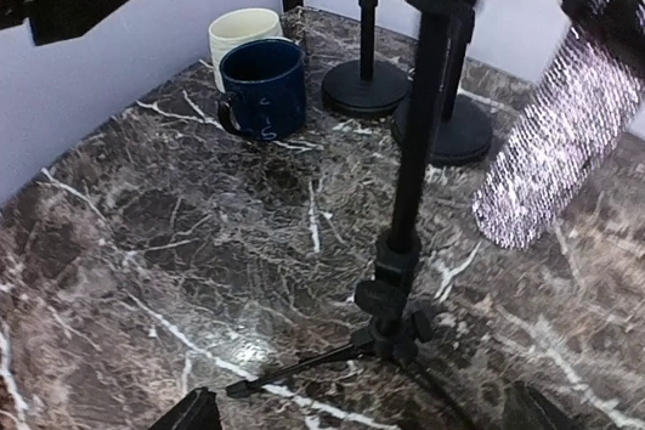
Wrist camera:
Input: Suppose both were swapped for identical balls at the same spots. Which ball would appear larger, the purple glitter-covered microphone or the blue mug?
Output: The purple glitter-covered microphone.
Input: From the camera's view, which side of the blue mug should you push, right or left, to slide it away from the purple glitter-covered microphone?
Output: Right.
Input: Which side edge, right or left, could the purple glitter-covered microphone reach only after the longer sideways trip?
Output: Left.
